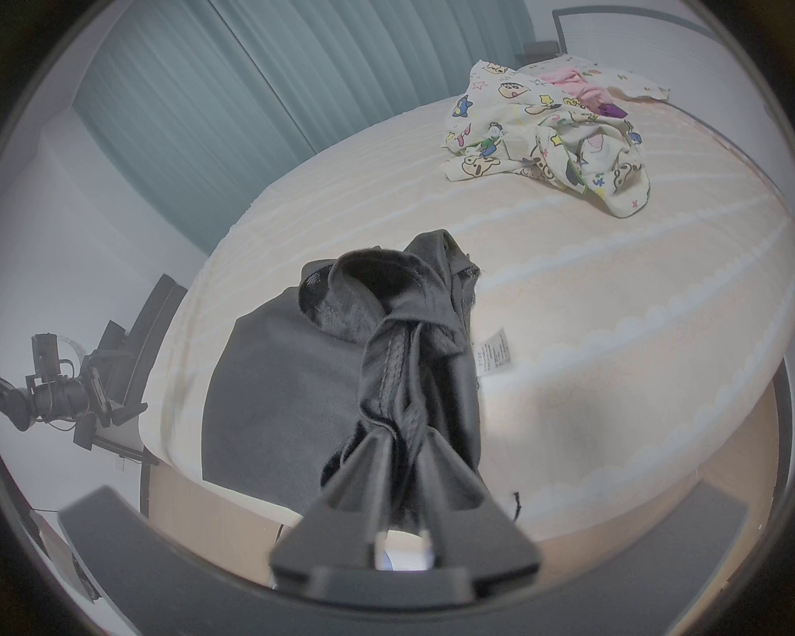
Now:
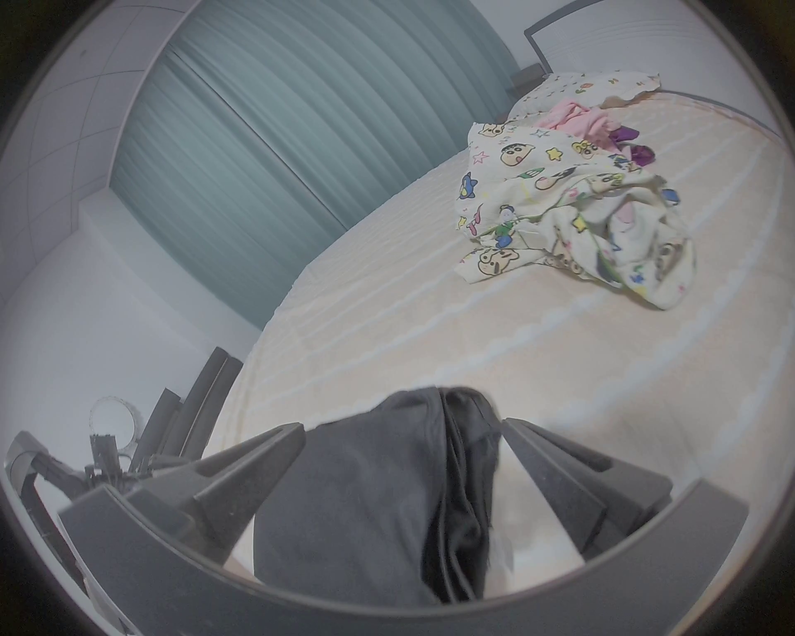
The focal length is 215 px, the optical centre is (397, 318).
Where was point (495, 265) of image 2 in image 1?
[477, 166]
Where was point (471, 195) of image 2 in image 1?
[464, 114]
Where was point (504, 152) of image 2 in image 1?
[503, 86]
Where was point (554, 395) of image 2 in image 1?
[526, 252]
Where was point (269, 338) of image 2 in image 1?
[224, 250]
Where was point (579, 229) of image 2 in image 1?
[556, 143]
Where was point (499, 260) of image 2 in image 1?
[482, 163]
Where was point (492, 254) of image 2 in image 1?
[476, 158]
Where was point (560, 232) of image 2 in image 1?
[539, 142]
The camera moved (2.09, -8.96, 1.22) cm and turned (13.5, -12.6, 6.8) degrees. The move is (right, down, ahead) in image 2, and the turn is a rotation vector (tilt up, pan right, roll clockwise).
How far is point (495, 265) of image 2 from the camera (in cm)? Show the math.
Match in image 1: (477, 166)
Lens distortion: too large to triangulate
Estimated depth ≈ 23.4 cm
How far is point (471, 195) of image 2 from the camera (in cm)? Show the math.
Match in image 1: (464, 114)
Lens distortion: too large to triangulate
Estimated depth ≈ 28.6 cm
